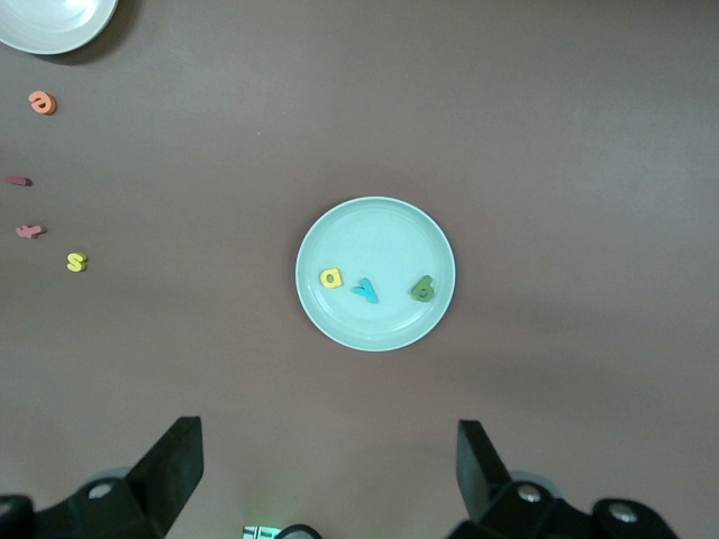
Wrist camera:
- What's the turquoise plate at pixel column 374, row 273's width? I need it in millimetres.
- I'd say 199 mm.
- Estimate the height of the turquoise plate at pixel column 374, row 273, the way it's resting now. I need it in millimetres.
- Its top is 18 mm up.
